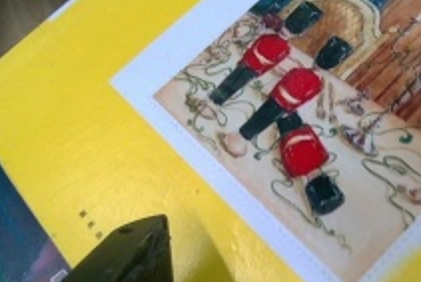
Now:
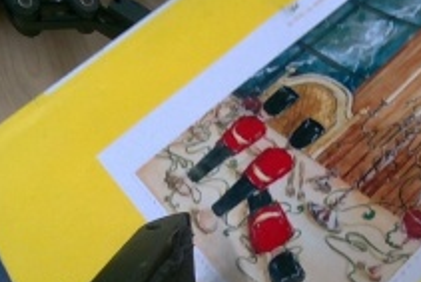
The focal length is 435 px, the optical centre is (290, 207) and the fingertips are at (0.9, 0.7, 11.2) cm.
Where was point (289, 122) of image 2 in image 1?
[314, 40]
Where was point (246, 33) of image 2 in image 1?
out of view
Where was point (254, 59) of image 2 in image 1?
out of view
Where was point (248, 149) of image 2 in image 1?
[272, 69]
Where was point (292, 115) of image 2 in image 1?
[316, 33]
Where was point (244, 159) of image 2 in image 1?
[269, 80]
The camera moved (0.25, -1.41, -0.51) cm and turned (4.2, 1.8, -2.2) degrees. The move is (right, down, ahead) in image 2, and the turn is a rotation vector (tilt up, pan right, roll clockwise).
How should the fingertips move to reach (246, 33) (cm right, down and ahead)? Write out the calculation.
In image 1: out of view, so can't triangulate
Depth ≈ 13.9 cm
Right of the camera = (x - centre x) × depth / focal length = (246 - 290) × 13.9 / 435 = -1.4 cm
Down from the camera = (y - centre y) × depth / focal length = (33 - 207) × 13.9 / 435 = -5.6 cm
Offset = (right, down, depth) - fingertips = (-1.4, -5.6, 13.9) - (0.9, 0.7, 11.2) = (-2.3, -6.3, 2.7) cm
Would the fingertips close on that exact spot? no
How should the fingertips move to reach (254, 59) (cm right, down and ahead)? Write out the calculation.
In image 1: out of view, so can't triangulate
Depth ≈ 13.0 cm
Right of the camera = (x - centre x) × depth / focal length = (254 - 290) × 13.0 / 435 = -1.1 cm
Down from the camera = (y - centre y) × depth / focal length = (59 - 207) × 13.0 / 435 = -4.4 cm
Offset = (right, down, depth) - fingertips = (-1.1, -4.4, 13.0) - (0.9, 0.7, 11.2) = (-2.0, -5.1, 1.8) cm
Would the fingertips close on that exact spot? no
